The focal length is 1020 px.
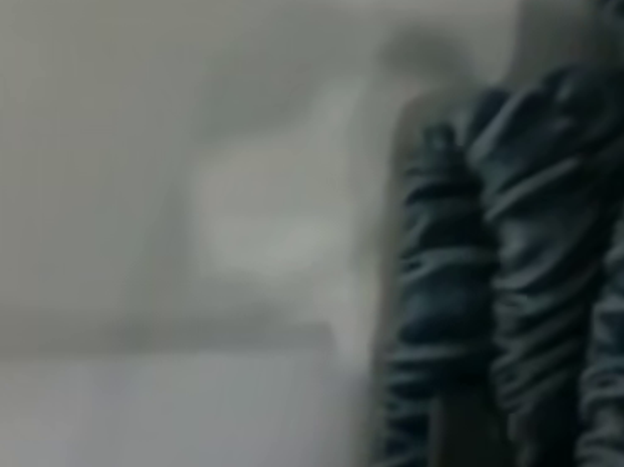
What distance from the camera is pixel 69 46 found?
5.82 inches

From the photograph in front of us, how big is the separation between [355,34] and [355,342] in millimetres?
49

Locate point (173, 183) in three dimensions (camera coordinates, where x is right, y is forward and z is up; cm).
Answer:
(-2.1, 15.3, 0.8)

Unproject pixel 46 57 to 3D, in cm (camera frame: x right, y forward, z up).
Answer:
(-3.8, 14.7, 2.5)

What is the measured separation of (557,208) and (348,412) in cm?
4.9

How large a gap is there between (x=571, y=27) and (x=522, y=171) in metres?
0.040

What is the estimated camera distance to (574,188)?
14.3 cm

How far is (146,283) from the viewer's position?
15.4cm

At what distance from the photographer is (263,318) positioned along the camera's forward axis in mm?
160

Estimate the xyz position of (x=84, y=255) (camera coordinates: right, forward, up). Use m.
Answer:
(-0.033, 0.151, -0.003)

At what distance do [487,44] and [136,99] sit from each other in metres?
0.058

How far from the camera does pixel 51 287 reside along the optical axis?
0.150 m

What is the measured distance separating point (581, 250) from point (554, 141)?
0.052 feet

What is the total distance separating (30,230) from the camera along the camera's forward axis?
0.148m

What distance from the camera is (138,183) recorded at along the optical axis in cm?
15.2

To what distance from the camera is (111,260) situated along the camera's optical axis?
0.152 meters

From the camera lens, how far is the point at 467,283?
5.90 inches
